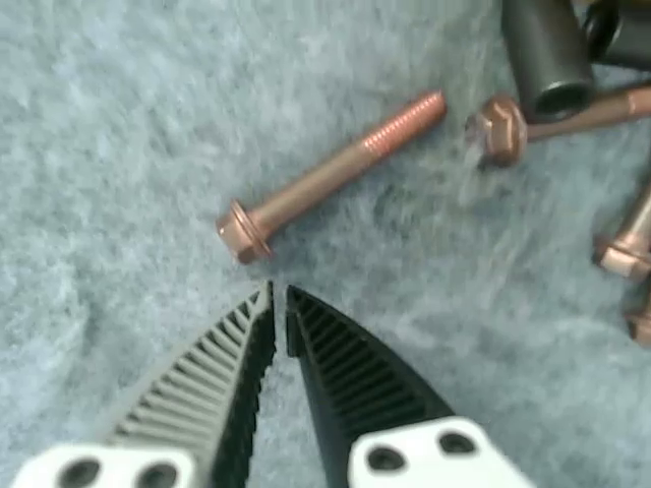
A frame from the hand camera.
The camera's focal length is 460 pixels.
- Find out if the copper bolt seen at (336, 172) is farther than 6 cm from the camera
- yes
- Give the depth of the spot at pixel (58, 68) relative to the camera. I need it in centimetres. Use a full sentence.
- From the look of it, the spot at pixel (58, 68) is 12.7 cm from the camera.
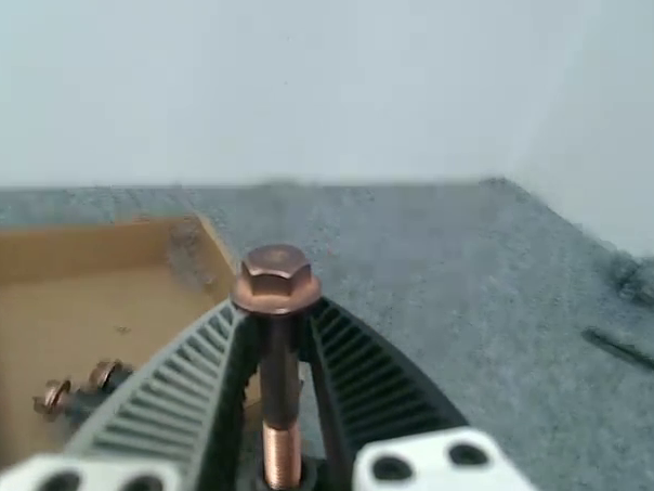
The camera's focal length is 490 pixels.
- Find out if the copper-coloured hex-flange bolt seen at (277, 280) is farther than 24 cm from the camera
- no
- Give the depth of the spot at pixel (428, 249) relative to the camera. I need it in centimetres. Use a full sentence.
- From the look of it, the spot at pixel (428, 249) is 48.3 cm from the camera.
